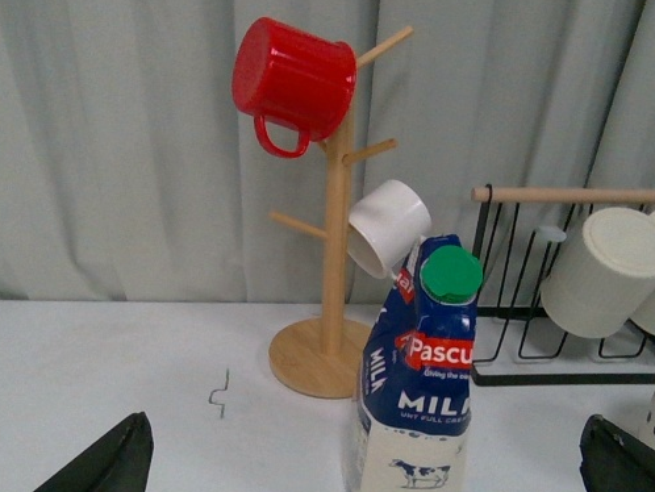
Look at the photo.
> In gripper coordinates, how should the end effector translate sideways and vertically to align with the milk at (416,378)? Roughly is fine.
2in right, 4in down
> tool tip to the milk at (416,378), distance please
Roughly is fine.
7in
